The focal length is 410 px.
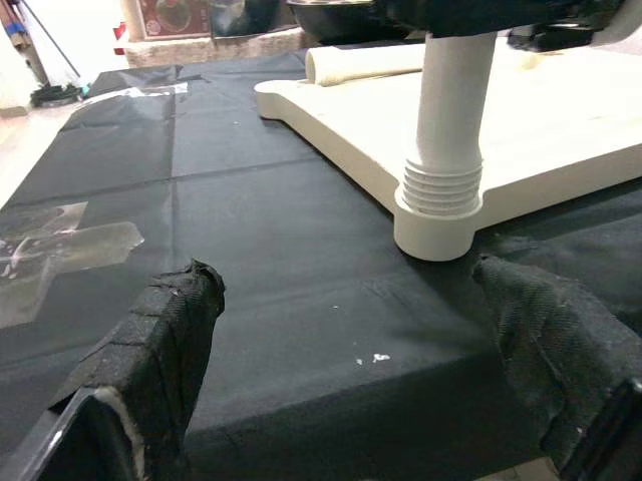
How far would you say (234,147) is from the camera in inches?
17.18

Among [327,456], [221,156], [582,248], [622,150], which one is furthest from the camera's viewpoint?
[221,156]

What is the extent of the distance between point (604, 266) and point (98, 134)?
0.52 m

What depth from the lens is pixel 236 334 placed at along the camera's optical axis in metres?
0.22

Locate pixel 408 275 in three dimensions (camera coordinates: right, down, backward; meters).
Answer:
(0.052, 0.021, -0.251)

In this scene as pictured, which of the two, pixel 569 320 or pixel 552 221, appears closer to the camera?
pixel 569 320

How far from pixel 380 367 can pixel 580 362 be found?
13.7 cm

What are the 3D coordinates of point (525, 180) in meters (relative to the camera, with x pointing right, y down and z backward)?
(0.137, -0.041, -0.276)

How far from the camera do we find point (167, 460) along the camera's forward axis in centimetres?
7.4

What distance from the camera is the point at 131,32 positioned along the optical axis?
110.0 centimetres

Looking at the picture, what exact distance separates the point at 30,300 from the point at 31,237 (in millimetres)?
81

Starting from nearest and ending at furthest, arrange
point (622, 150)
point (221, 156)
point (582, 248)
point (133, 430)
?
point (133, 430) < point (582, 248) < point (622, 150) < point (221, 156)

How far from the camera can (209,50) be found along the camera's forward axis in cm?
110.1

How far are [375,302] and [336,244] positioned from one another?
0.207ft

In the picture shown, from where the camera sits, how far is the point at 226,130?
481 mm

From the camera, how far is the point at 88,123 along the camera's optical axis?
0.52 meters

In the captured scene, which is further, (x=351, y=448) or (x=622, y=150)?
(x=622, y=150)

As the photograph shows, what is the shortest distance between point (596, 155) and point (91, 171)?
444 millimetres

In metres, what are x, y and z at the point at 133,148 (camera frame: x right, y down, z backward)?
(-0.210, -0.102, -0.446)

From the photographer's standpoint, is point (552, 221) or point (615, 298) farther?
point (552, 221)

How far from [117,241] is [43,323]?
3.27 inches

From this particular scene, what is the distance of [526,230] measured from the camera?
0.28 metres

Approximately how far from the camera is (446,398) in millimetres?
194
